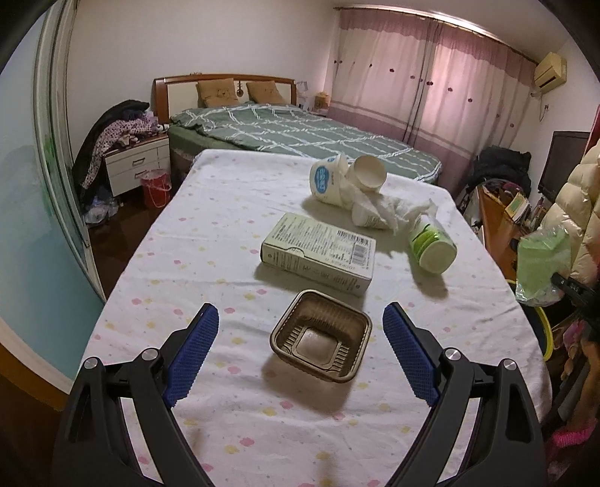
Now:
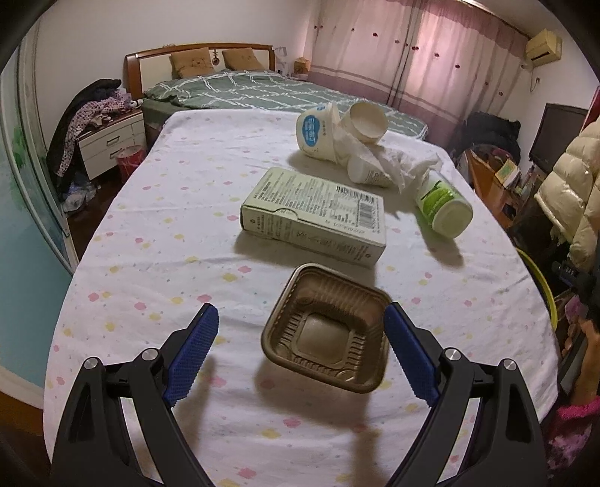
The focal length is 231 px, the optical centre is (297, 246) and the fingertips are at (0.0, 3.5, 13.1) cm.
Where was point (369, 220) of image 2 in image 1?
[361, 259]
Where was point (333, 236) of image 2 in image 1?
[330, 270]
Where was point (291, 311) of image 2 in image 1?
[294, 324]
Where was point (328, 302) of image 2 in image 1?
[322, 320]
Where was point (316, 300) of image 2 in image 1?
[314, 318]
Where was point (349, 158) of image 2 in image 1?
[353, 204]
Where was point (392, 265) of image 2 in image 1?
[379, 295]
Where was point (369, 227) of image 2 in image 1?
[360, 264]
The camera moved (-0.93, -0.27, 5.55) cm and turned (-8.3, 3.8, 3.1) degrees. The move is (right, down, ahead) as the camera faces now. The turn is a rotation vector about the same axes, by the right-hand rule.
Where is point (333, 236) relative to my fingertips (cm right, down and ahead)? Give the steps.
Same point in image 1: (330, 270)
Lens distortion: small
With the camera's turn undone = (330, 270) rotated by (8.3, -3.8, -3.1) degrees = (315, 235)
Disparity in x = 315 − 333 = -18 px
Pixels from centre = 315 − 297 = 18 px
Depth = (focal length × move right − pixels from centre × move ahead) ÷ disparity = (231 × (-0.93) − 18 × 5.55) ÷ (-18) = (-214.83 − 99.9) ÷ (-18) = -314.73 ÷ (-18) = 17.5 cm
Right of the camera = (x − centre x) × depth ÷ focal length = (333 − 297) × 17.5 ÷ 231 = 2.7 cm
Down from the camera = (y − centre y) × depth ÷ focal length = (236 − 246) × 17.5 ÷ 231 = -0.8 cm
From the fingertips = (right, down, depth) − fingertips = (2.7, -0.8, 17.5) − (0.0, 3.5, 13.1) = (2.7, -4.3, 4.4) cm
Is that point where the fingertips would close? no
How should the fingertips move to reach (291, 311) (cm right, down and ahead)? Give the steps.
Same point in image 1: (294, 324)
Lens distortion: too large to triangulate
Depth by eye ≈ 14.4 cm
Right of the camera = (x − centre x) × depth ÷ focal length = (291 − 297) × 14.4 ÷ 231 = -0.4 cm
Down from the camera = (y − centre y) × depth ÷ focal length = (311 − 246) × 14.4 ÷ 231 = 4.1 cm
From the fingertips = (right, down, depth) − fingertips = (-0.4, 4.1, 14.4) − (0.0, 3.5, 13.1) = (-0.4, 0.6, 1.3) cm
Is that point where the fingertips would close? maybe
